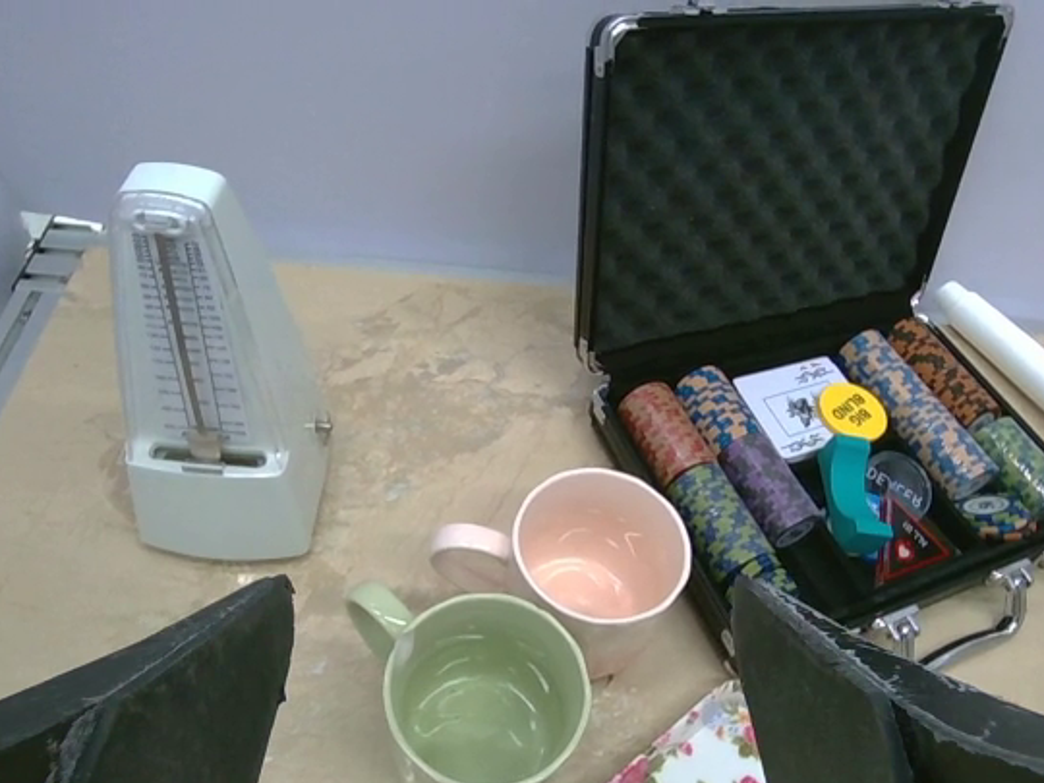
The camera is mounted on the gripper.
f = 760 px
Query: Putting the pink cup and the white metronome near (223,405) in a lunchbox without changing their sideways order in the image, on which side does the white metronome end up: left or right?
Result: left
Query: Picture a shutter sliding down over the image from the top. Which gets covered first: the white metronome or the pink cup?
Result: the white metronome
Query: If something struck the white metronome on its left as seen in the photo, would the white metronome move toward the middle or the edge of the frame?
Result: the middle
